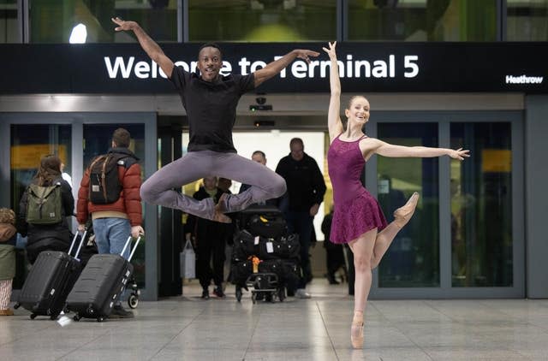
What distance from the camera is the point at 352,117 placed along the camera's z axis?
9242 millimetres

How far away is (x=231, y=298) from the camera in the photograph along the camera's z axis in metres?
15.6

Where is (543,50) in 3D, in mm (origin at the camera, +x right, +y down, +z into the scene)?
(3648, -1769, 14641)

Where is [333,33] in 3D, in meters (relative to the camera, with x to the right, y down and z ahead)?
(0.83, -2.05, 15.11)

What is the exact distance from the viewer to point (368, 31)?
15.1 m

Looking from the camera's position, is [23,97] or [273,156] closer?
[23,97]

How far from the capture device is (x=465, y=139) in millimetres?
15289

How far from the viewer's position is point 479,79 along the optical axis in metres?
14.8

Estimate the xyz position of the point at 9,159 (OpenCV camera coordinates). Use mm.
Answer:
(-3719, -295, 15219)

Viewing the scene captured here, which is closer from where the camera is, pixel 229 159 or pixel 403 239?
pixel 229 159

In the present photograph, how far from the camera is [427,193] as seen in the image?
15.3 m

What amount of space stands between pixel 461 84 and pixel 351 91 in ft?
4.98

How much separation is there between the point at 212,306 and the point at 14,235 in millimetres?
2689

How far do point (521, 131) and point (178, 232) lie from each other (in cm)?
537

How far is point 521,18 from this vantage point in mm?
15117

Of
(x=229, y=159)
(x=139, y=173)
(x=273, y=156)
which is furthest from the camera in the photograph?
(x=273, y=156)

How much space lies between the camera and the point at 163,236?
15.9 metres

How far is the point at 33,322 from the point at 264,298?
3.85 meters

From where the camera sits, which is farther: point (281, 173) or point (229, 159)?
point (281, 173)

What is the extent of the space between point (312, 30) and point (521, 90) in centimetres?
300

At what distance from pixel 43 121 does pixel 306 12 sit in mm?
4005

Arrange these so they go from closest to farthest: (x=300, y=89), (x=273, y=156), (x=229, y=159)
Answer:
(x=229, y=159) → (x=300, y=89) → (x=273, y=156)

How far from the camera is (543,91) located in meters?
14.8
